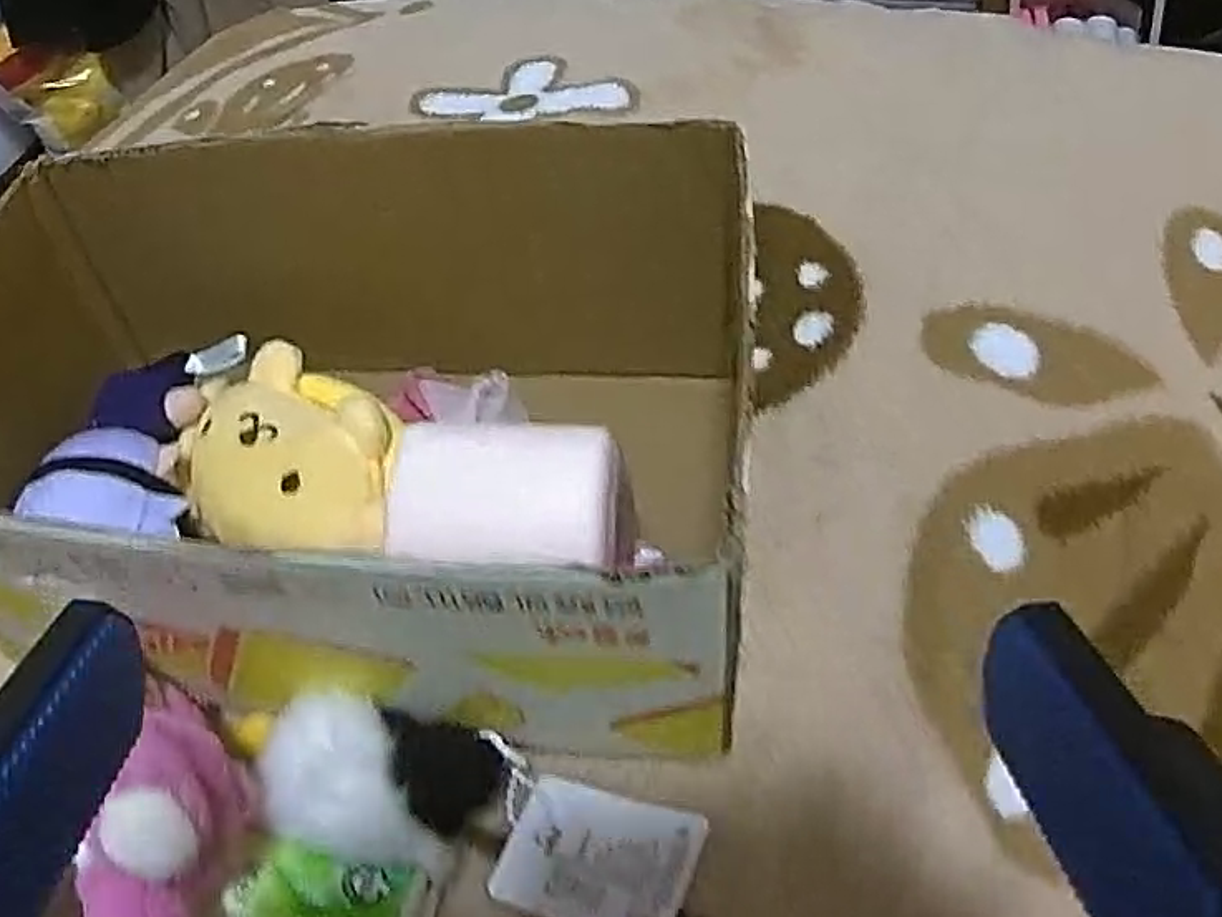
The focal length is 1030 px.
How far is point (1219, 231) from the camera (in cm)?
38.1
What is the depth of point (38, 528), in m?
0.210
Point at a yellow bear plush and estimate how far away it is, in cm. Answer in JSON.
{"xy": [289, 473], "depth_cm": 28.5}
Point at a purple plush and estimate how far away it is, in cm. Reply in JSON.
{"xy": [106, 456], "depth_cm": 29.5}
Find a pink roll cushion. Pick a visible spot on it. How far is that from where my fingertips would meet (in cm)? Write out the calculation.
Where the fingertips would meet: at (574, 601), depth ≈ 12.9 cm
Pink roll cushion: at (513, 498), depth ≈ 21.8 cm
Ahead = object depth - fingertip depth = 21.8 - 12.9 = 8.9 cm
Right of the fingertips ≈ -1.2 cm
Down from the fingertips ≈ 0.2 cm
Distance = √(ahead² + right² + down²) = √(8.9² + (-1.2)² + 0.2²) = 9.0 cm
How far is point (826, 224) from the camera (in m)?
0.415
